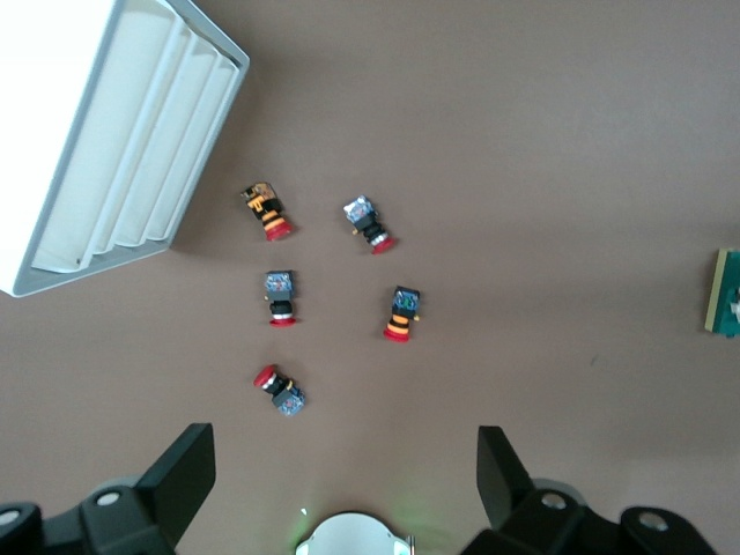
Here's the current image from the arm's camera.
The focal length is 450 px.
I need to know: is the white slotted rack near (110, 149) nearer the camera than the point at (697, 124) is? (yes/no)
yes
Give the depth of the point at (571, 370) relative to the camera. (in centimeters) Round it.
68 centimeters
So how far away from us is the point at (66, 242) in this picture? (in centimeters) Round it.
40 centimeters
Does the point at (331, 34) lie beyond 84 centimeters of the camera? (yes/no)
no
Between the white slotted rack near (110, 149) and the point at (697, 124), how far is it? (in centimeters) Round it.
71 centimeters
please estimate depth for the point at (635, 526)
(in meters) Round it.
0.09 meters
